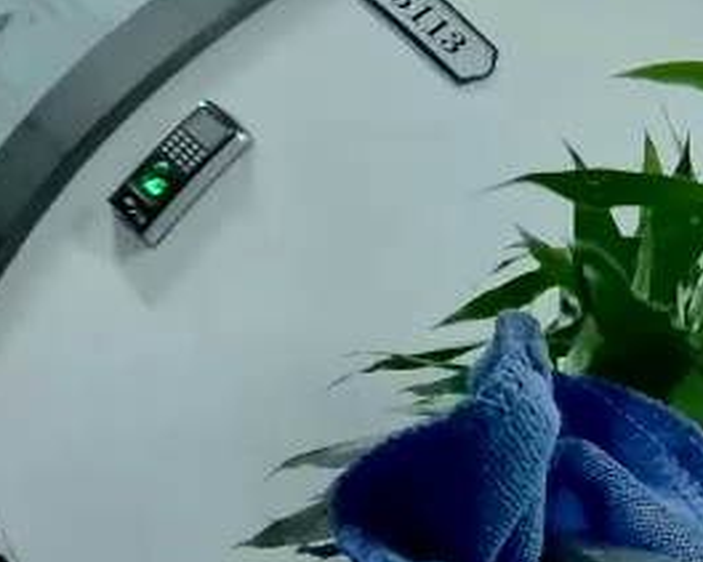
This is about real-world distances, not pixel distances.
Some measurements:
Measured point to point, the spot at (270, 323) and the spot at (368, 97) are 34.3 centimetres apart.
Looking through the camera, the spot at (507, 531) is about 7.4 centimetres away.
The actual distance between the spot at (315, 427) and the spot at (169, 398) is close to 19.8 centimetres.
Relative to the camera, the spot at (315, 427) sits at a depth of 54.2 centimetres.
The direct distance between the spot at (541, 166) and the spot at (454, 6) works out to 30.5 centimetres.
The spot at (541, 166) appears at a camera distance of 58.4 centimetres.
